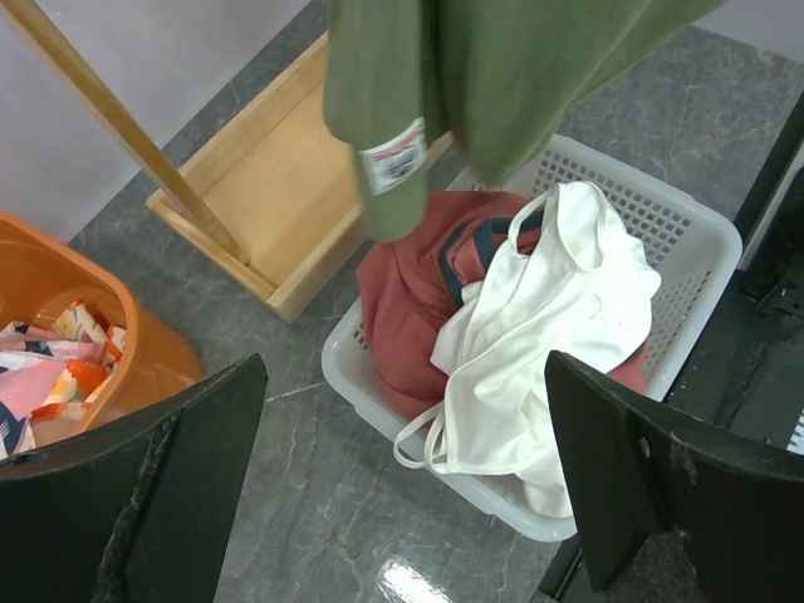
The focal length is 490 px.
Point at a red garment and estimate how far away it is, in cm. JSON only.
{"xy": [408, 283], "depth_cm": 44.7}
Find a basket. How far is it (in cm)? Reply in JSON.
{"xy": [694, 245], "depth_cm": 48.5}
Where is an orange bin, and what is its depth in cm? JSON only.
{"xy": [43, 275], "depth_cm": 55.6}
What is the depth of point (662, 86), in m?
0.659
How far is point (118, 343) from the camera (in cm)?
53.8
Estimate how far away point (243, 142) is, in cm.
65.8
